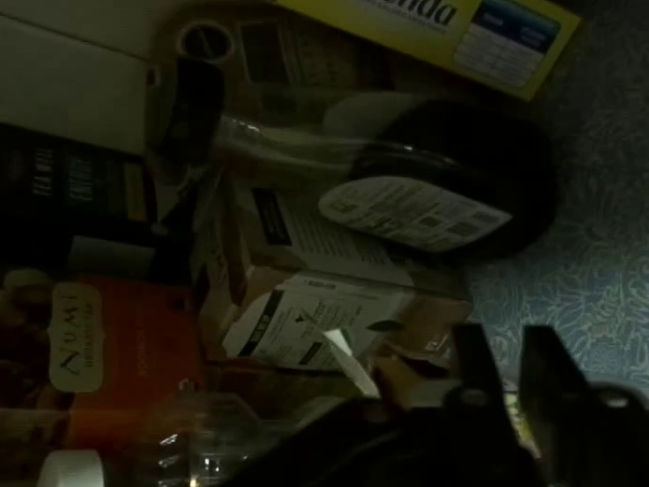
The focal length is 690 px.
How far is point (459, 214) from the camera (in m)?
0.318
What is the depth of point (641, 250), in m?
0.292
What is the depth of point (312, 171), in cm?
28.9
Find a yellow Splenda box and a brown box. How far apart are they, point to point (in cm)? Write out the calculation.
Yellow Splenda box: at (431, 6), depth ≈ 30.8 cm
Brown box: at (298, 277), depth ≈ 32.2 cm
Gap in the image plane ≈ 13.6 cm
Depth gap = 32.2 − 30.8 = 1.4 cm
Distance = √(gap in the image plane² + depth gap²) = √(13.6² + 1.4²) = 13.7 cm
